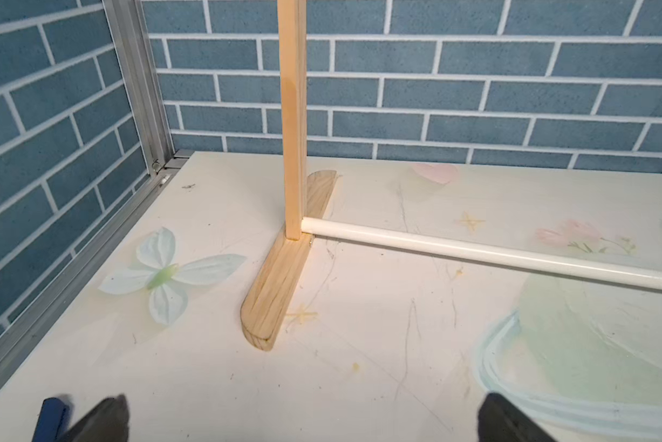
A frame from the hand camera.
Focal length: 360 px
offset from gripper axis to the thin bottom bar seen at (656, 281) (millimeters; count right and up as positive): (277, -94)
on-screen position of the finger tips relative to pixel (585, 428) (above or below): above
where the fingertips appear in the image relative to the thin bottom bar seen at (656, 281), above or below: below
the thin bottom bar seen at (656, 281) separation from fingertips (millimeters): 333
